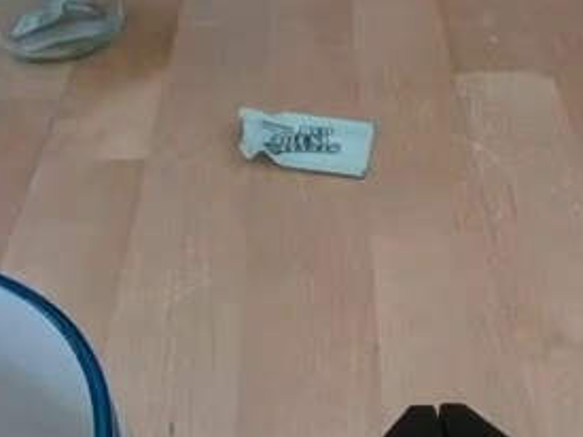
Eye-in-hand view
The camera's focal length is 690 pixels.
Query: How long do you think the green packet at (312, 143) is? (in cm)
Result: 5.6 cm
Query: How far away from the viewer does the green packet at (312, 143) sit? (in cm)
Result: 29.6 cm
